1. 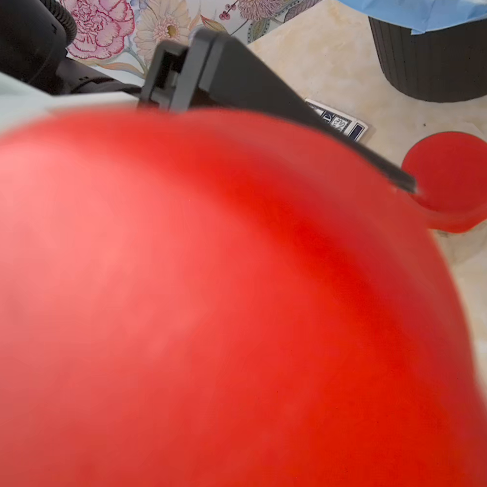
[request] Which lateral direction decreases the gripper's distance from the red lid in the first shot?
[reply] right
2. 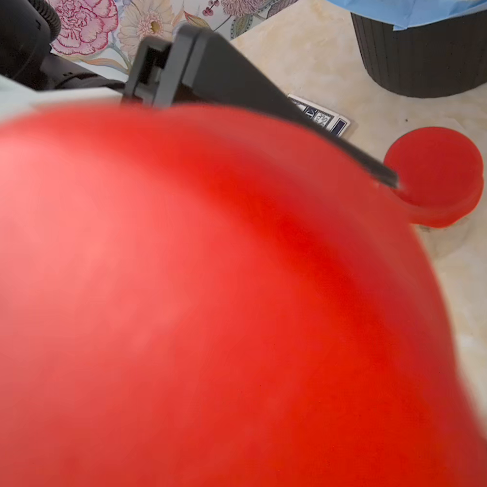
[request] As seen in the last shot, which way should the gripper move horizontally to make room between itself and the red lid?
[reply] left
